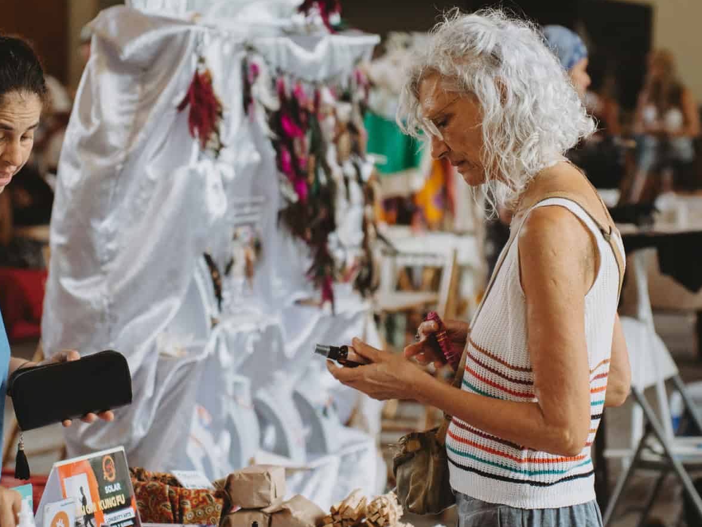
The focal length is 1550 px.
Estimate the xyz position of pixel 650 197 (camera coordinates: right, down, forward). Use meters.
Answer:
(2.58, -0.57, 13.49)

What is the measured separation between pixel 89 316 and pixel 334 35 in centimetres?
153

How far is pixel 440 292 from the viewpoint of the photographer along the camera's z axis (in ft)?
27.3

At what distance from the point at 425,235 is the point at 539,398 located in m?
6.18

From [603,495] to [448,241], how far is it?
3.09 meters

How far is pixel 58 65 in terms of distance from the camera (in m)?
20.0

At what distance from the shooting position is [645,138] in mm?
14115

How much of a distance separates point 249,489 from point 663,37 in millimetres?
16608

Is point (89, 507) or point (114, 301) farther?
point (114, 301)

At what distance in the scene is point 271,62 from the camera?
551 cm

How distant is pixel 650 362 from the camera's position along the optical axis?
16.8ft

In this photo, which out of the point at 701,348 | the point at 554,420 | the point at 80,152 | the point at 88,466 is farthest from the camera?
the point at 701,348

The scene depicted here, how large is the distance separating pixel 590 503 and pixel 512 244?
1.38 ft

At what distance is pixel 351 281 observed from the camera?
19.8 ft

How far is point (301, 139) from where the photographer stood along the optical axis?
5670 millimetres

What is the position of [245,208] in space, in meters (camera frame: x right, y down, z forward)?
(-0.38, -0.20, 5.66)

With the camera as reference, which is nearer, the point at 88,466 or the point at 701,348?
the point at 88,466

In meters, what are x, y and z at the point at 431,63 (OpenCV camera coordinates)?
(0.12, -0.30, 2.31)

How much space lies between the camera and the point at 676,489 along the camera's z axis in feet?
22.6

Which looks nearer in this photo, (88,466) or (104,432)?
(88,466)

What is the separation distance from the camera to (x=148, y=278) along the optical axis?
4944 millimetres

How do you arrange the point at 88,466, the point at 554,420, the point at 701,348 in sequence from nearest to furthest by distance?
the point at 554,420 < the point at 88,466 < the point at 701,348

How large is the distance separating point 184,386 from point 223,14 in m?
1.31
